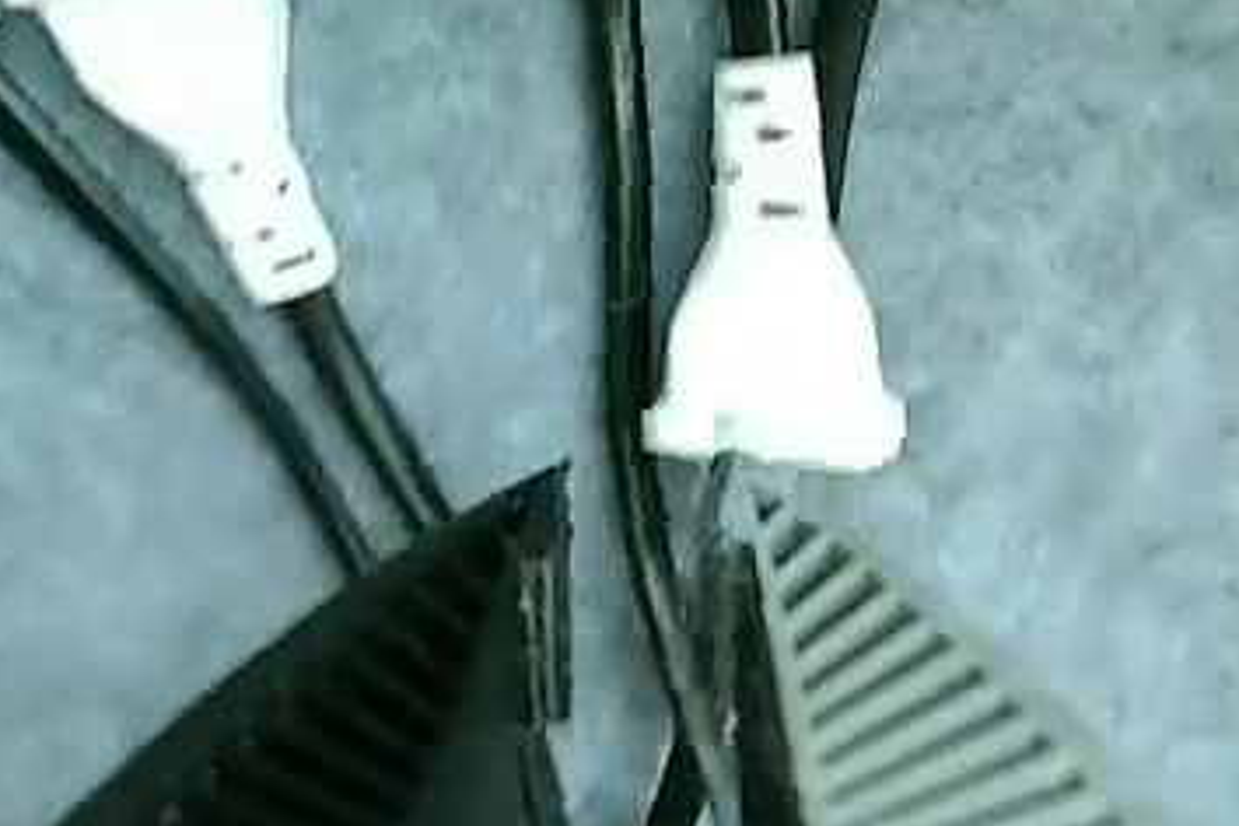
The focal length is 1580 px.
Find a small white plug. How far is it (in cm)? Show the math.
Location: (771, 348)
Edges: (772, 458), (809, 61)
Span in the image = sqrt((809 - 772)^2 + (458 - 61)^2) = 399 px
Real span ≈ 3.8 cm
Depth = focal length * real span / span in the image = 1580 * 3.8 / 399 = 15.0 cm
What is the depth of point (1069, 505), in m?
0.169
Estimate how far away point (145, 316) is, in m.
0.160
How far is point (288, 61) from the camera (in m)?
0.151
